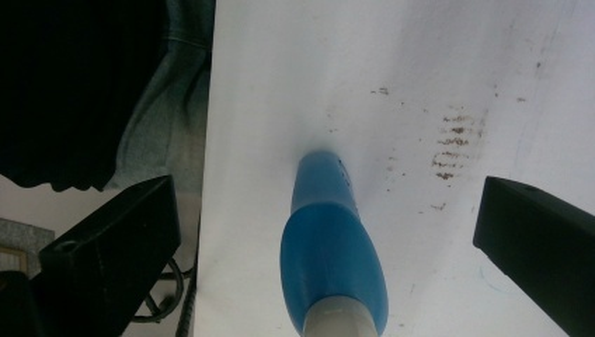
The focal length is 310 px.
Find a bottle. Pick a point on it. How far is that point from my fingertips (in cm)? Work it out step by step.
Where the fingertips would meet: pixel (321, 185), depth ~ 11.2 cm
Bottle: pixel (334, 246), depth ~ 14.5 cm
Forward = object depth - fingertip depth = 14.5 - 11.2 = 3.3 cm
Right of the fingertips ~ 0.9 cm
Down from the fingertips ~ 3.1 cm
Straight-line distance = sqrt(forward**2 + right**2 + down**2) = sqrt(3.3**2 + 0.9**2 + 3.1**2) = 4.6 cm
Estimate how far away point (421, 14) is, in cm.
26.6
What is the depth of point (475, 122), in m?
0.286
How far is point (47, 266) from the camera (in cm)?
5.5
